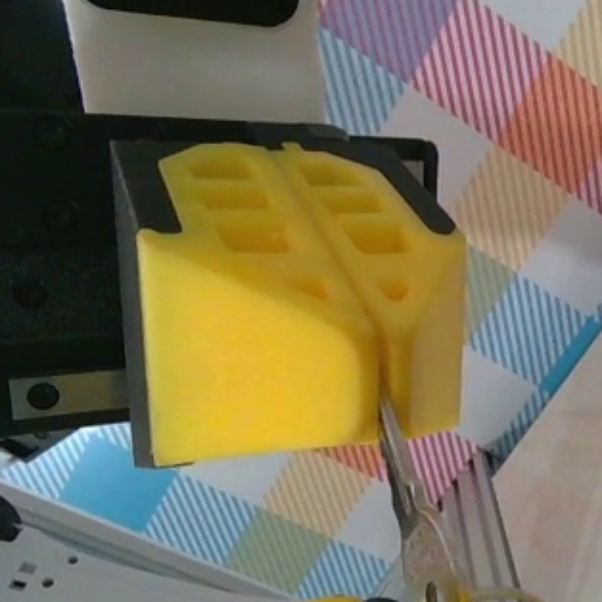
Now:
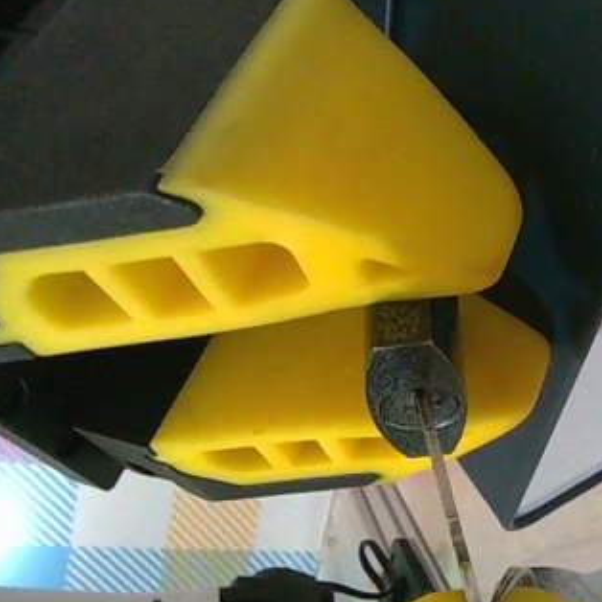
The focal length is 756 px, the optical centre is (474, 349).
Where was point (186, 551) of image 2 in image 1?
[276, 516]
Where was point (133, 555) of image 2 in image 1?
[228, 501]
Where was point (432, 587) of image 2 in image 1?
out of view
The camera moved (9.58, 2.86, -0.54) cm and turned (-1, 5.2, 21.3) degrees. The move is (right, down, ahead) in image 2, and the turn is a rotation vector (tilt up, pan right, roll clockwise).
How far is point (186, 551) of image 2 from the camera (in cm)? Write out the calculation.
In image 1: (276, 516)
Lens distortion: small
Corrected for the turn = (276, 516) rotated by (1, -5.2, -21.3) degrees = (278, 581)
Disparity in x = 278 - 186 = 92 px
Pixels from centre = 278 - 474 = -196 px
Depth = (focal length * move right - pixels from centre * move ahead) / disparity = (756 * 9.58 - (-196) * (-0.54)) / 92 = (7242.48 - 105.84) / 92 = 7136.64 / 92 = 77.6 cm
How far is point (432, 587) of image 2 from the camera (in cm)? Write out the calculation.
In image 1: out of view, so can't triangulate
Depth: about 54.2 cm
